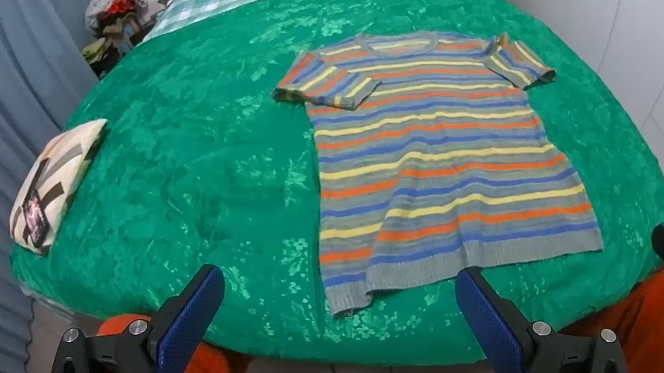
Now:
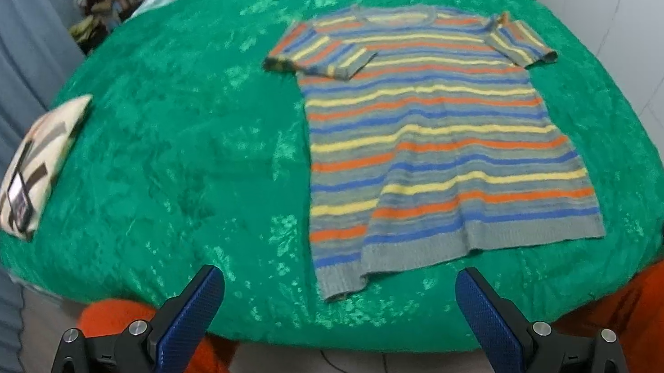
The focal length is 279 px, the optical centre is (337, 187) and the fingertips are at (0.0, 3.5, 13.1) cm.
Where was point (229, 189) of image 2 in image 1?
[244, 214]
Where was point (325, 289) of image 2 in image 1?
[334, 306]
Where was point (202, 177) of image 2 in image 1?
[217, 203]
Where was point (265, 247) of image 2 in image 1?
[278, 268]
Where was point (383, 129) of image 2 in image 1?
[388, 157]
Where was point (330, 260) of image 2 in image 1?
[338, 280]
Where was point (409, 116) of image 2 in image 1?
[412, 143]
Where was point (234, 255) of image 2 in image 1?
[248, 275]
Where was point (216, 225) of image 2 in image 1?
[231, 248]
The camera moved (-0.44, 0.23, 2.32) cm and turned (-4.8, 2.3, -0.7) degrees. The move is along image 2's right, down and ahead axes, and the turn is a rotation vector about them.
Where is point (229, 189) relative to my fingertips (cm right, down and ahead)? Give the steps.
In image 1: (244, 214)
Lens distortion: small
Corrected for the turn = (244, 214) rotated by (4.8, -2.3, 0.7) degrees = (232, 190)
Parallax in x = 232 - 229 = 3 px, too small to triangulate
Depth ≈ 31.5 cm
Right of the camera ≈ -12.8 cm
Down from the camera ≈ 0.2 cm
From the fingertips = (right, down, depth) - fingertips = (-12.8, 0.2, 31.5) - (0.0, 3.5, 13.1) = (-12.8, -3.3, 18.4) cm
Between the fingers? no
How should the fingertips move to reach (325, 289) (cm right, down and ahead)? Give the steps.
In image 1: (334, 306)
Lens distortion: too large to triangulate
Depth ≈ 24.4 cm
Right of the camera ≈ -1.0 cm
Down from the camera ≈ 9.3 cm
From the fingertips = (right, down, depth) - fingertips = (-1.0, 9.3, 24.4) - (0.0, 3.5, 13.1) = (-1.0, 5.8, 11.3) cm
Between the fingers? no
